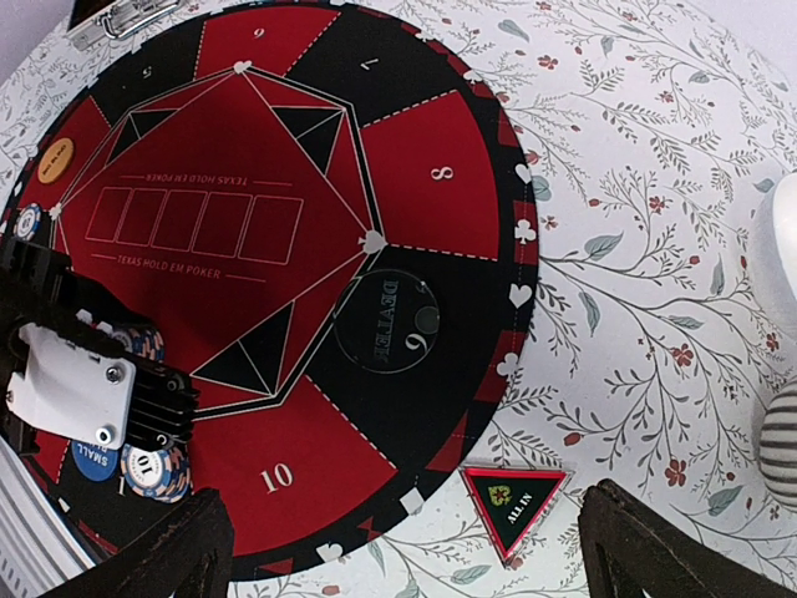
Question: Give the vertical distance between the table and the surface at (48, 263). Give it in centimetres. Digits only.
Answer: 11.2

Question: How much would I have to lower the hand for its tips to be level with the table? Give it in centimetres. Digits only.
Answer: 13.8

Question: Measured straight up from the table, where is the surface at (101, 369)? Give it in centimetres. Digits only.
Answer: 11.1

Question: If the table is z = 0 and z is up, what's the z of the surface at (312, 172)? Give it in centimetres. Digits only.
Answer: 0.0

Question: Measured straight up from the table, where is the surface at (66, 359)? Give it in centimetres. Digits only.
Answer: 11.5

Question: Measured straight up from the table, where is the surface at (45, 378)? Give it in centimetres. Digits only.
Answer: 11.6

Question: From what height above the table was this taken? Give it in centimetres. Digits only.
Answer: 24.1

